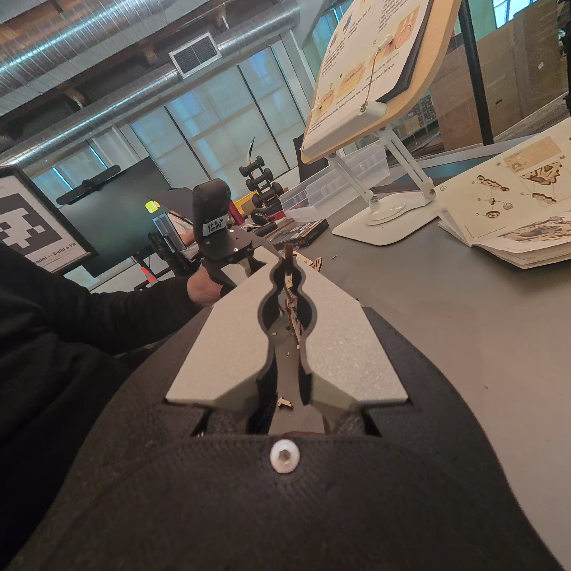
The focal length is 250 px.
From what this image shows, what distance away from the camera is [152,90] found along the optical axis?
3775mm

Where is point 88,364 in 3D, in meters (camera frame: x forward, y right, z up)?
(0.327, -0.254, -0.101)

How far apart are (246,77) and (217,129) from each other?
1.07m

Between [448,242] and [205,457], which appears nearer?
[205,457]

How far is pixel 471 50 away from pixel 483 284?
6.202 ft

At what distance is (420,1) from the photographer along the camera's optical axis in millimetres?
268

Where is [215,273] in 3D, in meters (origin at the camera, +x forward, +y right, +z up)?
(0.320, -0.089, 0.016)

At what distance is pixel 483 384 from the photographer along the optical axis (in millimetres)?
152

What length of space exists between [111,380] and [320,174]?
81.6 centimetres

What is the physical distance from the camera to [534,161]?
0.26 metres

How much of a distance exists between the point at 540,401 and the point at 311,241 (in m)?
0.47

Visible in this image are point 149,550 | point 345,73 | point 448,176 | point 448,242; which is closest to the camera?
point 149,550

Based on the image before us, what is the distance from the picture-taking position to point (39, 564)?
4.1cm

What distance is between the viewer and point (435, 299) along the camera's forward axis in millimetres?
230

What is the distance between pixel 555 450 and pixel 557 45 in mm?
4428

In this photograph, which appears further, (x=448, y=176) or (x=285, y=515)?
(x=448, y=176)

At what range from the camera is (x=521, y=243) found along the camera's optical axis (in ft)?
0.67

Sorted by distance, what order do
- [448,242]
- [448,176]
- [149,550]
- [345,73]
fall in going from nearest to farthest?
1. [149,550]
2. [448,242]
3. [345,73]
4. [448,176]

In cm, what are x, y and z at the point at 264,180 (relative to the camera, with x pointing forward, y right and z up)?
(141.9, -11.9, 60.0)

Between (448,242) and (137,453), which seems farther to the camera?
(448,242)

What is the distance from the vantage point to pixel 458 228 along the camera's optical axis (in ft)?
0.96

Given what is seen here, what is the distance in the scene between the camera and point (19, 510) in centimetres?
21.7

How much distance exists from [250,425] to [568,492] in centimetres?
18.8
